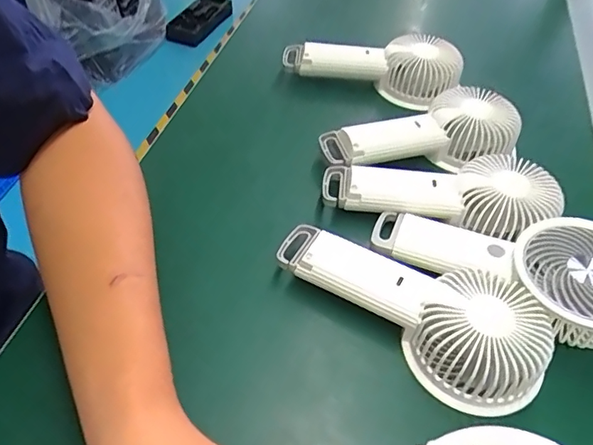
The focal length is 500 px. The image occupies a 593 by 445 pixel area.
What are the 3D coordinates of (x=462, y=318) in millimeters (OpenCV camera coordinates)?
(99, 57, 299)

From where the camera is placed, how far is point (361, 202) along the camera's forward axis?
15.01 inches

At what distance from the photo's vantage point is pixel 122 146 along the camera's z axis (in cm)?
34.7

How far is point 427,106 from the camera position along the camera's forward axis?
0.486 meters

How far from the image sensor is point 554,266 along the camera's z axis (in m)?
0.349

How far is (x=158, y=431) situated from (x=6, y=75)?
0.220m

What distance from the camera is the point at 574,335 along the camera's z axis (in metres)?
0.325

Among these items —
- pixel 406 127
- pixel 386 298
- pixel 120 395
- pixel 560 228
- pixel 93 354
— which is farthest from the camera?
pixel 406 127

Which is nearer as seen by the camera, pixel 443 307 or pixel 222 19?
pixel 443 307

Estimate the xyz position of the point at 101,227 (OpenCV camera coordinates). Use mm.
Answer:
(-119, 3, 304)

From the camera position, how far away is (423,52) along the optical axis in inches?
19.91

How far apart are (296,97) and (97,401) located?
35.0 cm

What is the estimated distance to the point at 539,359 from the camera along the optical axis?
11.30 inches

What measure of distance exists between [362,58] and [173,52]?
146.6cm

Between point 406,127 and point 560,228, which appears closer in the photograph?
point 560,228

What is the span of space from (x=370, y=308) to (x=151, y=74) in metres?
1.669

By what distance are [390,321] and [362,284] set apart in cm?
3.1

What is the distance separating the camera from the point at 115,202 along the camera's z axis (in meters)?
0.314

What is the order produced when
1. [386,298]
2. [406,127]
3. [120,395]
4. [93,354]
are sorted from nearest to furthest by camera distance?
[120,395] → [93,354] → [386,298] → [406,127]

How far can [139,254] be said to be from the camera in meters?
0.302

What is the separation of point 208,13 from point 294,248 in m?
1.640

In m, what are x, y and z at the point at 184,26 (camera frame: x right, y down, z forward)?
(-0.402, -0.703, 1.795)
